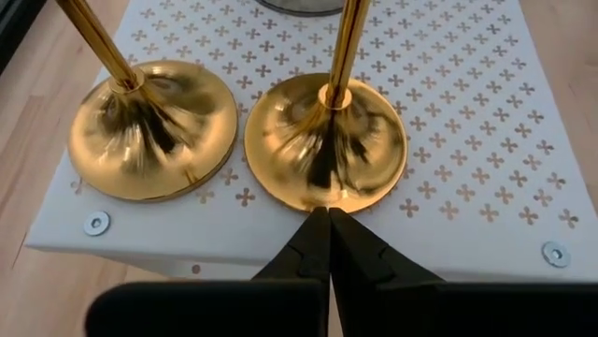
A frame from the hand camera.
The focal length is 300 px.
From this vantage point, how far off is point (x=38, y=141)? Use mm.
around 274 mm
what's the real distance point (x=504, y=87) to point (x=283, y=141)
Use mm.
around 113 mm
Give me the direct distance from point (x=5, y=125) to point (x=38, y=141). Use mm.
around 39 mm
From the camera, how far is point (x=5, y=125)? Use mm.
around 280 mm
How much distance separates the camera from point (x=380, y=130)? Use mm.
around 121 mm
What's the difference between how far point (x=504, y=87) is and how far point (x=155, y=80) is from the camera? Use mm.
around 20 mm
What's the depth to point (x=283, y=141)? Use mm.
around 116 mm
